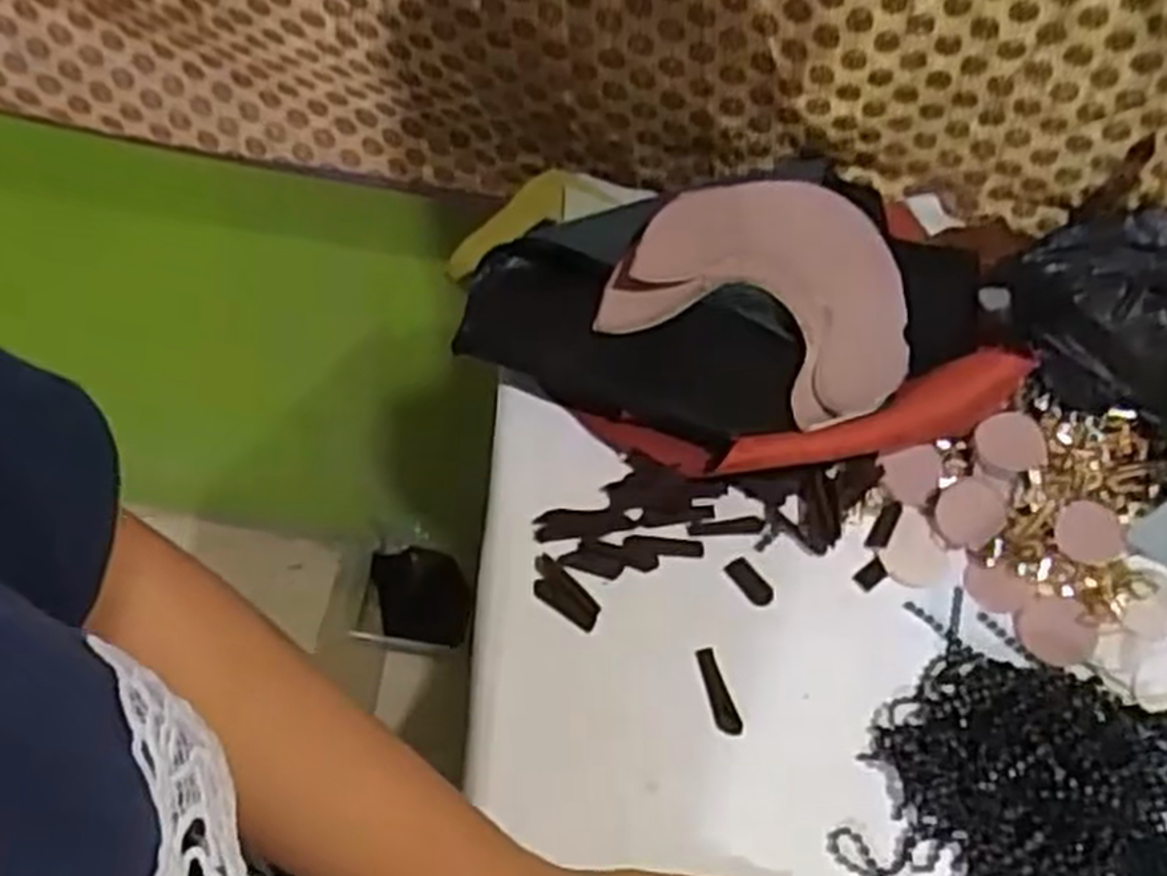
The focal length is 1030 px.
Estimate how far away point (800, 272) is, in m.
0.568
